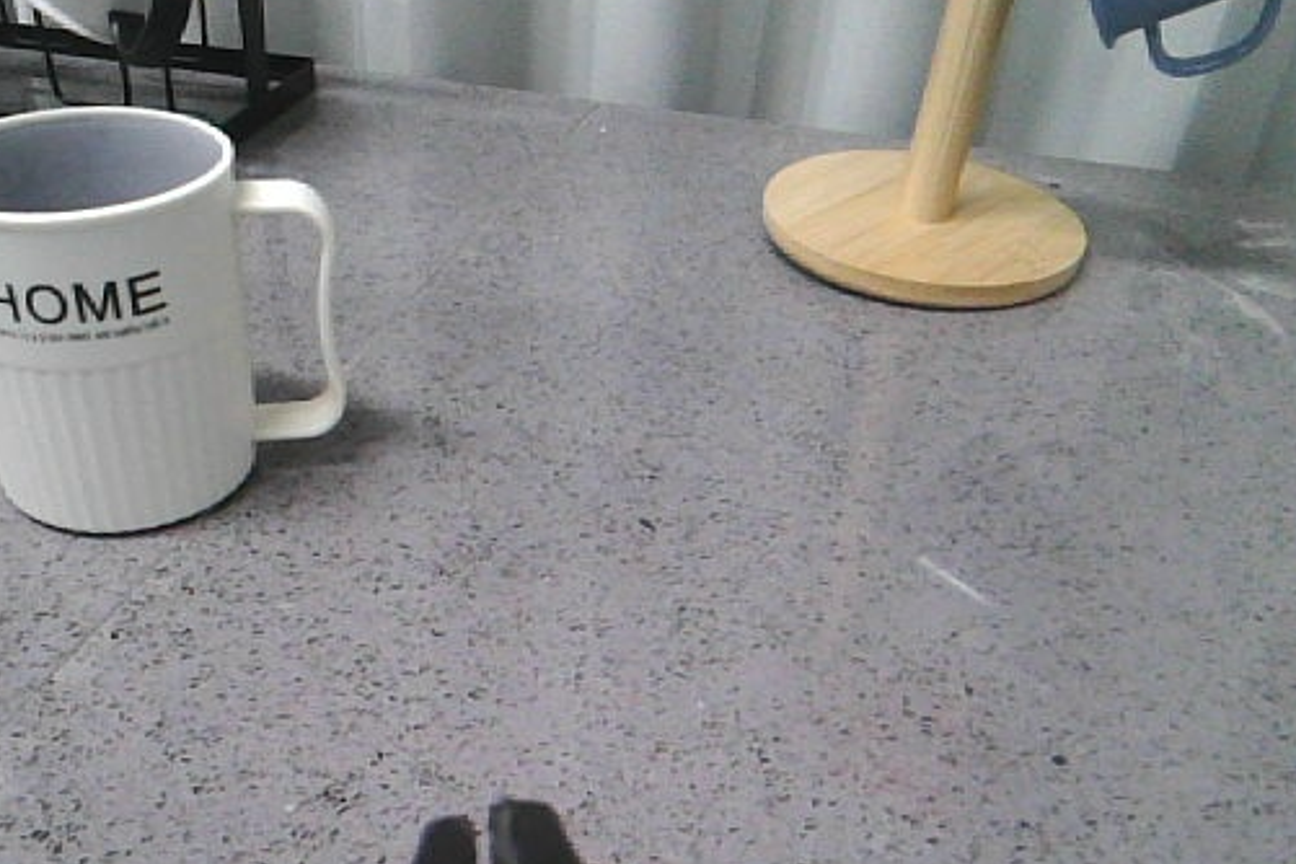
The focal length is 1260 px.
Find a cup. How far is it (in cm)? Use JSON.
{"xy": [76, 223], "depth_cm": 29.5}
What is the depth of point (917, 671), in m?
0.315
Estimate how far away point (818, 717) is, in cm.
30.2
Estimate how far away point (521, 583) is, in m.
0.343
